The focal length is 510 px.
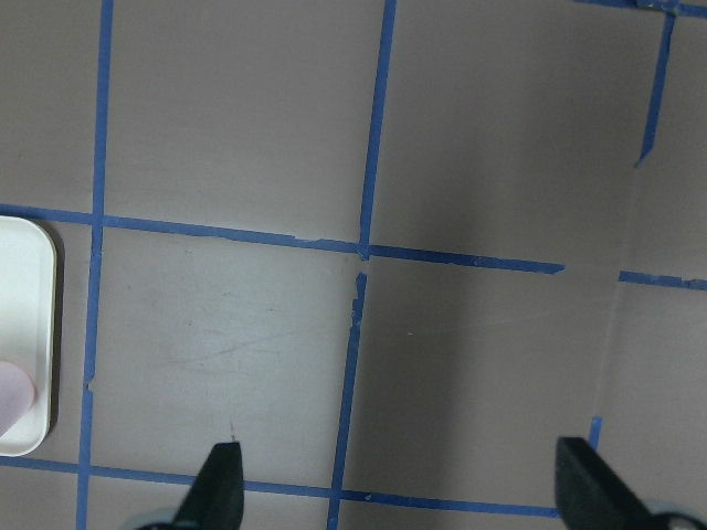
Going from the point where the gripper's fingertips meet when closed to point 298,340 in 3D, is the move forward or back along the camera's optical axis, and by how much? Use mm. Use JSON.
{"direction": "forward", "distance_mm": 317}

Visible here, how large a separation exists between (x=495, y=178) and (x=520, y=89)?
0.08 meters

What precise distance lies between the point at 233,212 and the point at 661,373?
1.408 ft

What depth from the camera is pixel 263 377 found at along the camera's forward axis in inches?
18.94

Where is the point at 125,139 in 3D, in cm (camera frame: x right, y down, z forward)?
(-20.5, -11.3, 45.4)

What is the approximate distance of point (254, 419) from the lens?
0.49 m

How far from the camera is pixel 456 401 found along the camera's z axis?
48.7 centimetres

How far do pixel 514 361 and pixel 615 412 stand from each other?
0.11 meters

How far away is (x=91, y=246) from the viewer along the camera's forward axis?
46.4 cm

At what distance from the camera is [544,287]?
1.558 ft

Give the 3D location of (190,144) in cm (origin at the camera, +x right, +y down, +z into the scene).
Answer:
(-14.7, -10.9, 45.5)

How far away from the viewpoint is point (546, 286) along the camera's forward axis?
1.558ft

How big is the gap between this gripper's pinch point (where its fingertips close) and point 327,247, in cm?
31.9

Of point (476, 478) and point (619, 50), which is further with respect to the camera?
point (476, 478)

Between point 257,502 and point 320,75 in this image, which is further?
point 257,502

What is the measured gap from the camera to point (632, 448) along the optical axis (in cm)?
49.5

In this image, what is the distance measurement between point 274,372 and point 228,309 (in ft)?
0.24

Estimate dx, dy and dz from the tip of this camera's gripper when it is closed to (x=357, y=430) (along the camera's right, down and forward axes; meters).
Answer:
(-0.012, 0.098, 0.328)

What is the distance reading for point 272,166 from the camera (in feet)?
1.50

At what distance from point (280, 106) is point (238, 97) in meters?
0.04

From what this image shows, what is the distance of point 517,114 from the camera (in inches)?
17.96

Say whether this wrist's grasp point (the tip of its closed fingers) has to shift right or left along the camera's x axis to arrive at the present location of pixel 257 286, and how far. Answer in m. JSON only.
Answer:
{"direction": "left", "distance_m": 0.103}

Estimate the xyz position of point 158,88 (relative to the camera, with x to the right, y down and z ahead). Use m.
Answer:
(-0.174, -0.157, 0.449)

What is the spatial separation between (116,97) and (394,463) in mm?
421

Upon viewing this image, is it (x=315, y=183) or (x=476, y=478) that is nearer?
(x=315, y=183)
